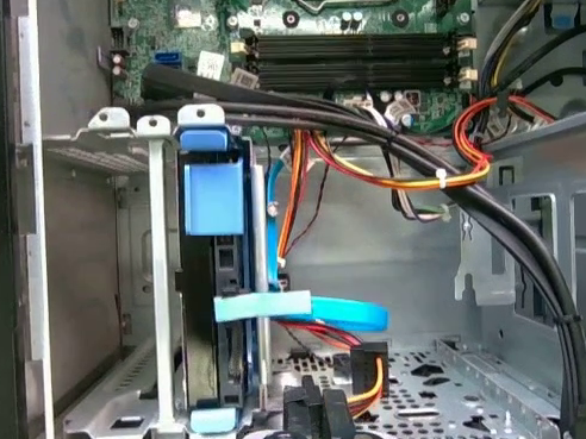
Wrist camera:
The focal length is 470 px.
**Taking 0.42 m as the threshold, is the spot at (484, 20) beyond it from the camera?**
no

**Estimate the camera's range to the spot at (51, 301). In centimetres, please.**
21.4 cm

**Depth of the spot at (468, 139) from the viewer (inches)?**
12.4 in

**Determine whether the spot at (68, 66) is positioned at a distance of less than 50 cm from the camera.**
yes

